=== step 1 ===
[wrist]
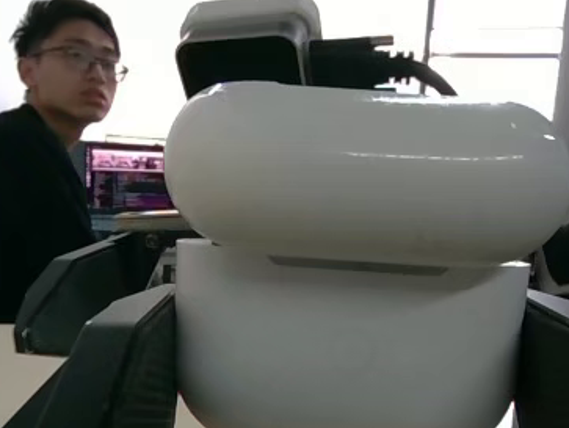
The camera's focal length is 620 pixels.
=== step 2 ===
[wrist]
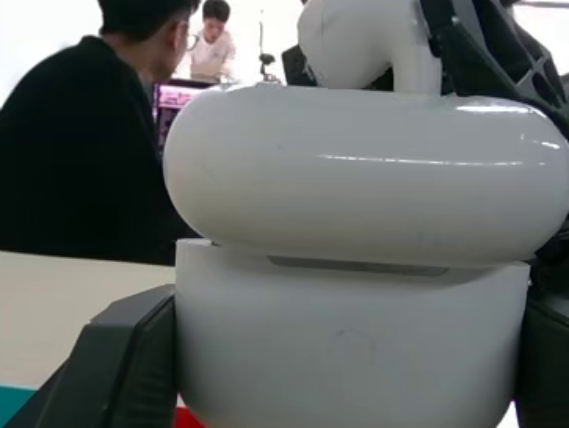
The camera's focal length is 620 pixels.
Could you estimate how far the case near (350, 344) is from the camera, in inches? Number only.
3.3
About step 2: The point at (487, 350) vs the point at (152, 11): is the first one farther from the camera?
No.
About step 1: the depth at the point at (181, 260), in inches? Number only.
3.6
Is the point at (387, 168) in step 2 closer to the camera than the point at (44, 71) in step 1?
Yes.
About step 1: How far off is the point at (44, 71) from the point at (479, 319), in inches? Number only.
44.9
